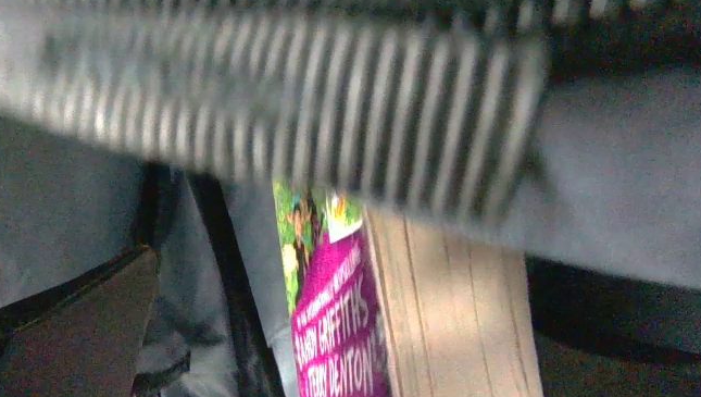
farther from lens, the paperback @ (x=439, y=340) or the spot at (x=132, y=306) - the spot at (x=132, y=306)
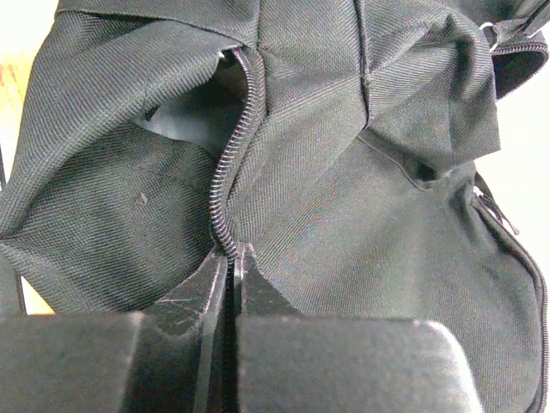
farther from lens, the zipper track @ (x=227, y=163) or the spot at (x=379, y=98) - the spot at (x=379, y=98)
